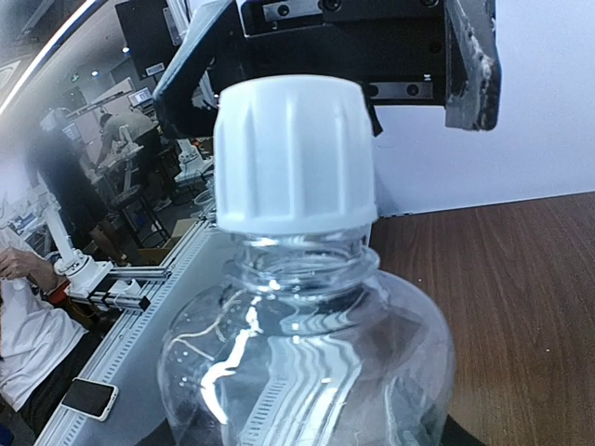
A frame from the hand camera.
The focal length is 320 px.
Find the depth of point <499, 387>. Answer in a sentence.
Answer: The depth of point <499, 387> is 301 mm.
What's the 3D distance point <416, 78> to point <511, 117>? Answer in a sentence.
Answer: The actual distance between point <416, 78> and point <511, 117> is close to 569 mm.
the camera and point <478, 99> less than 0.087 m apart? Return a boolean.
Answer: true
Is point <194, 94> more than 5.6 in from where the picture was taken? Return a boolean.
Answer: false
